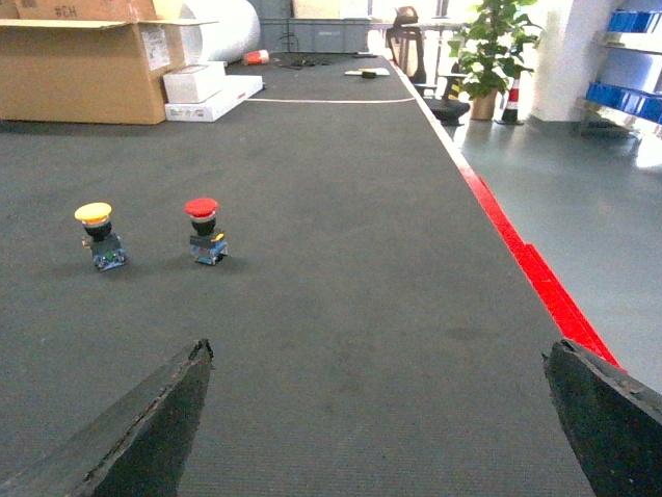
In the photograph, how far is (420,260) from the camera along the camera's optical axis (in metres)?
0.56

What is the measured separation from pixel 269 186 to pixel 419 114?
68.7cm

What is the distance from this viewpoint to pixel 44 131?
1107 millimetres

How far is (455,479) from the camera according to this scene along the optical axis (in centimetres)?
29.5

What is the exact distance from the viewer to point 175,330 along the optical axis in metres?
0.43

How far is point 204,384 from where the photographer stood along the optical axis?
0.10m

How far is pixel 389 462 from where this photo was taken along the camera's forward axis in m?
0.31

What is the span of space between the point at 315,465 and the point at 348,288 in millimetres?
224

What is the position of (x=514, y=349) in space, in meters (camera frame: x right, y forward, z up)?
(0.181, 0.407, -0.100)

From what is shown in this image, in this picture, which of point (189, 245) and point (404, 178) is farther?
point (404, 178)

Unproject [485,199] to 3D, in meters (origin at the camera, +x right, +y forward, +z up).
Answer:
(0.275, 0.740, 0.088)

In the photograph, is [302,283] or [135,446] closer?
[135,446]

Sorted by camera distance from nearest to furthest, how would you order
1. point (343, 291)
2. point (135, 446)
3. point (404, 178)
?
point (135, 446), point (343, 291), point (404, 178)

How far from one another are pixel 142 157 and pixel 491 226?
736 mm

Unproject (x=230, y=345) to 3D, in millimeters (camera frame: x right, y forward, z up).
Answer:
(-99, 411, -96)

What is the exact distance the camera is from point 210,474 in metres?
0.30

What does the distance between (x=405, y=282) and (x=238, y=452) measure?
0.909 ft

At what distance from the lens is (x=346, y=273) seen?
1.719ft

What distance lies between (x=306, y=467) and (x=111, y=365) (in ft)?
0.69

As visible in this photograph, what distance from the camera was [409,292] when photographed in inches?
19.32

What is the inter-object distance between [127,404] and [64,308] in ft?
1.53

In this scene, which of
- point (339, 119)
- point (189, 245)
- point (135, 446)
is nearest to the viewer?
point (135, 446)
